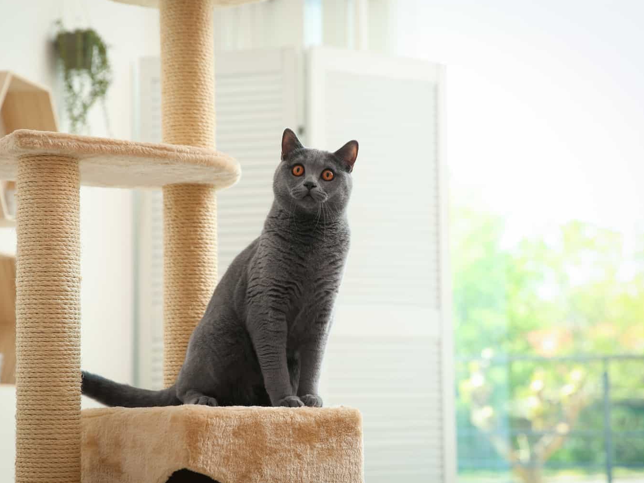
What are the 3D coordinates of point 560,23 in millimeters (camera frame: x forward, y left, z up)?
(4540, -1490, 1365)

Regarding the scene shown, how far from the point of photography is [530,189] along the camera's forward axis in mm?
5413

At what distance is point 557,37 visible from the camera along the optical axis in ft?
15.2

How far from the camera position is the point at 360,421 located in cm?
131

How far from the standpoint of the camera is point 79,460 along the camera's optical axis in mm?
1387

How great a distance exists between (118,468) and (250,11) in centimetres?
236

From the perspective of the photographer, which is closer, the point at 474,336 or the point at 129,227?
the point at 129,227

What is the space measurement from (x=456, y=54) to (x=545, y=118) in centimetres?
102

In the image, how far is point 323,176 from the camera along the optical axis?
4.45ft

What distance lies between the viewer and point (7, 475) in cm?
210

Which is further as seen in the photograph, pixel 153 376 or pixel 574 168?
pixel 574 168

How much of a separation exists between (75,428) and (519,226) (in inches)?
212

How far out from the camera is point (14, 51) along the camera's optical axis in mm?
2127

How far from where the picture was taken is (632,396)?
526 cm

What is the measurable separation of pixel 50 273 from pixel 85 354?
1245 mm

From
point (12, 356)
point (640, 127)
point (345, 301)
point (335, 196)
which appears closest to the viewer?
point (335, 196)

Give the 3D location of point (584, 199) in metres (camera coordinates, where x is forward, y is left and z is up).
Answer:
(5.30, -1.91, 0.31)

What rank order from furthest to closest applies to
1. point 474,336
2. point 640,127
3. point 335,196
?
point 474,336
point 640,127
point 335,196

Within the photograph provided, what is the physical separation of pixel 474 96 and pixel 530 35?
533mm

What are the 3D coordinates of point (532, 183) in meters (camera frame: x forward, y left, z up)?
(5.36, -1.55, 0.43)

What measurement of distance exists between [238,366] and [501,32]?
3732 mm

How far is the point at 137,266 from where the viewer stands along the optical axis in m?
2.91

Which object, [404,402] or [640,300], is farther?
[640,300]
